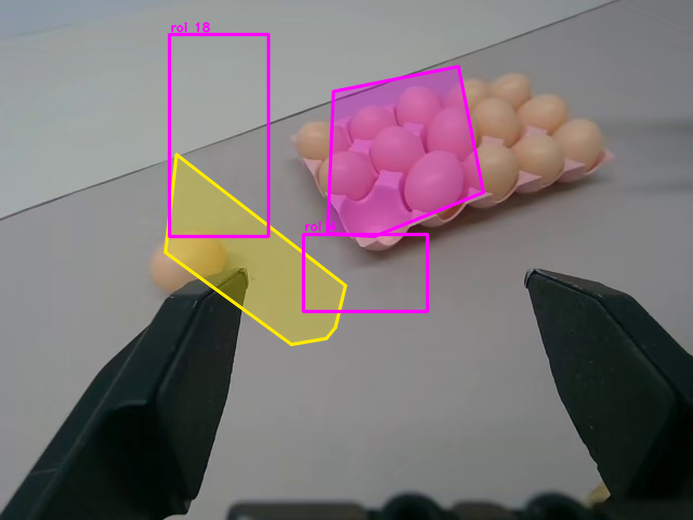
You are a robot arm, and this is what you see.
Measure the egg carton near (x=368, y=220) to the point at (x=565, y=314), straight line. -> 21.9 centimetres
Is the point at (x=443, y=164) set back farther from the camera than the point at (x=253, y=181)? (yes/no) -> No
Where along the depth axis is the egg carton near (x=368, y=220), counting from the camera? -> 30.1 centimetres
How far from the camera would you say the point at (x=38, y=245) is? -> 30.6 centimetres
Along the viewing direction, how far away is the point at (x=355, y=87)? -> 45.9 centimetres
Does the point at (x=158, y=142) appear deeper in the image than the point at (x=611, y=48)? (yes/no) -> No
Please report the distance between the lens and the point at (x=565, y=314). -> 8.9 centimetres
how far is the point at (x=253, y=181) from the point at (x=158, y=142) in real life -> 11.4 centimetres
